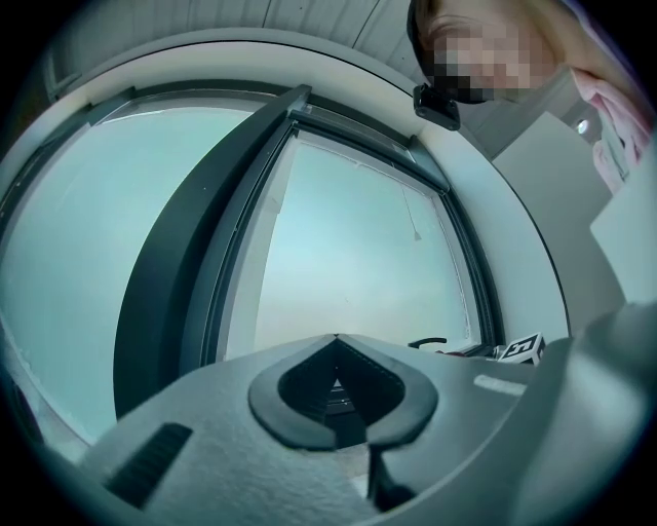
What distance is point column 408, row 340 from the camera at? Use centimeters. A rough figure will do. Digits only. 35
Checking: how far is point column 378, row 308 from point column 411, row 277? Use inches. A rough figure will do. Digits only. 6
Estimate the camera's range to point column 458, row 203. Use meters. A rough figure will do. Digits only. 0.62
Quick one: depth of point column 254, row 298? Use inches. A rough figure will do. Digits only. 11
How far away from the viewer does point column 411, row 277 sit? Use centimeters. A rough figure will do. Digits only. 44
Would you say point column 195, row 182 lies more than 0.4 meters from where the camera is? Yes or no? no
